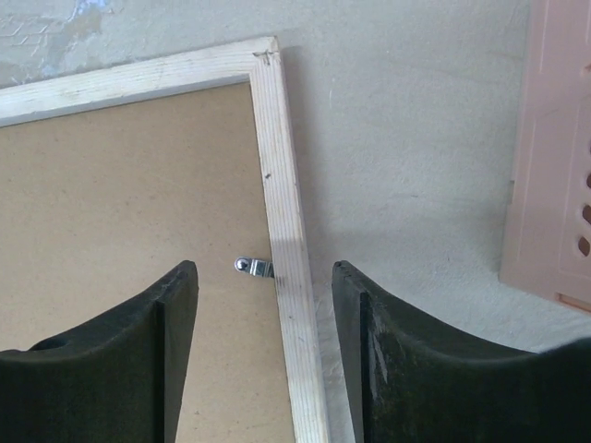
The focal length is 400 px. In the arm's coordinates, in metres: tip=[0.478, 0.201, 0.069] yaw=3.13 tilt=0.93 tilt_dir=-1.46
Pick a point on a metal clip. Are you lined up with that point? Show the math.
Metal clip: pixel (253, 267)
Where the gripper would land if lowered straight down: (282, 261)
Gap right in the picture ≈ -0.014 m
Gap up in the picture ≈ -0.003 m
Picture right, in the arm's axes = (cos(yaw), sin(yaw)) = (cos(3.13), sin(3.13)) = (-1.000, 0.012)
Picture up, in the arm's axes = (-sin(yaw), cos(yaw)) = (-0.012, -1.000)
Move = gap right · picture right + gap up · picture up = -0.014 · (-1.000, 0.012) + (-0.003) · (-0.012, -1.000) = (0.014, 0.003) m
Goal = tip + move = (0.478, 0.201) + (0.014, 0.003) = (0.492, 0.204) m
Length of the move = √(0.014² + 0.003²) = 0.014 m
Lined up (within 0.02 m)? 0.014 < 0.02, so yes
